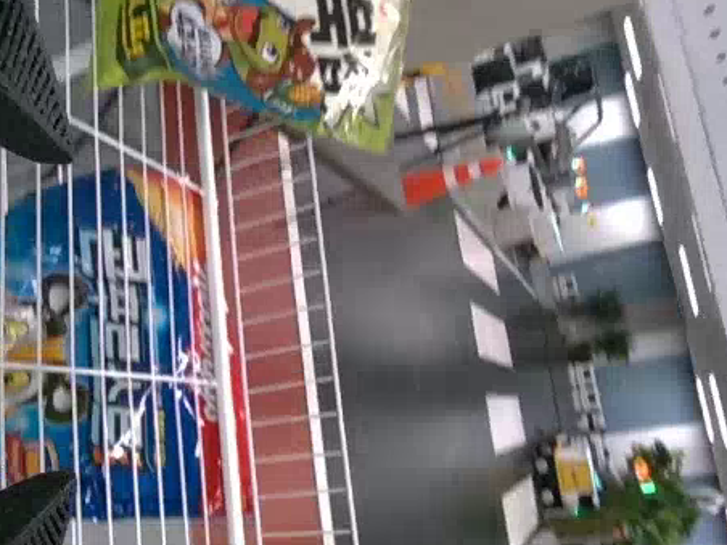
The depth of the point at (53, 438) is 43.4 cm.
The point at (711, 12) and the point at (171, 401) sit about 44.4 cm from each other.
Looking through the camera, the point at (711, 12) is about 41.2 cm away.
